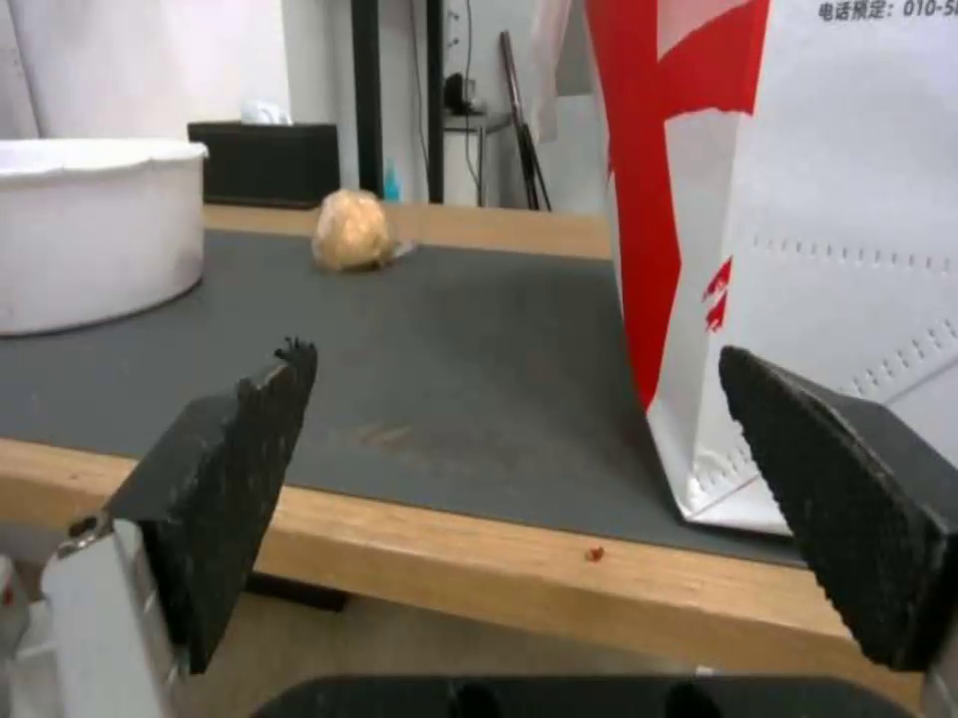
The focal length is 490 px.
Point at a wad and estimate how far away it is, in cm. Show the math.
Location: (351, 229)
Opposite edges: (312, 251), (386, 214)
Span in pixels = √((386 − 312)² + (251 − 214)²) = 83 px
True span ≈ 8.1 cm
Depth = focal length × true span / span in pixels = 490 × 8.1 / 83 = 47.8 cm
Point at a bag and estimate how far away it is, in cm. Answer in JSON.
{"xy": [797, 248], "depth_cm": 19.3}
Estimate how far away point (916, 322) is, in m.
0.19
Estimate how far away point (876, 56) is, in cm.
17.2
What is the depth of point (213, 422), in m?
0.09
